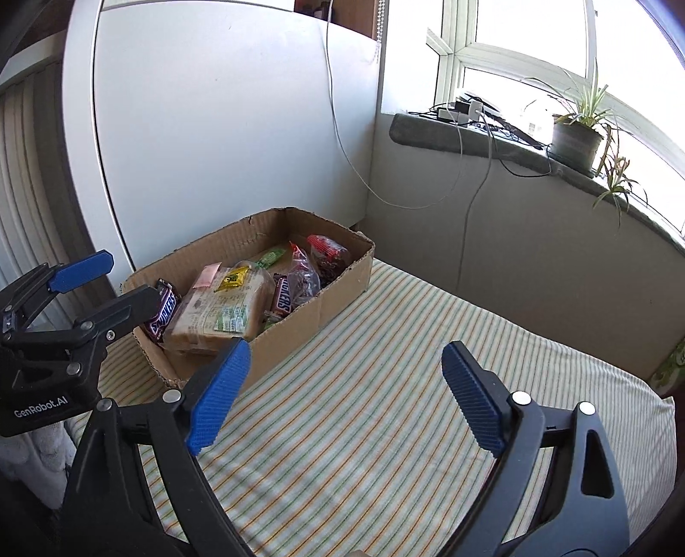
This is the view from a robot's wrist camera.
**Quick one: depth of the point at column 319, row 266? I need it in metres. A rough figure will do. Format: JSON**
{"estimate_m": 0.30}

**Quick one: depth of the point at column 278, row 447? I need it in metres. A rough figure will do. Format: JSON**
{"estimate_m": 0.17}

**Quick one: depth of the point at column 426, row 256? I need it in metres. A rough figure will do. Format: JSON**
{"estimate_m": 0.69}

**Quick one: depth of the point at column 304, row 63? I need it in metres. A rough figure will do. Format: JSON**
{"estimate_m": 0.34}

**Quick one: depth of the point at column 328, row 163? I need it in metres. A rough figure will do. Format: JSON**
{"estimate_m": 0.53}

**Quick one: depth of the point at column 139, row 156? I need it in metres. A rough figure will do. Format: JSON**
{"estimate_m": 0.22}

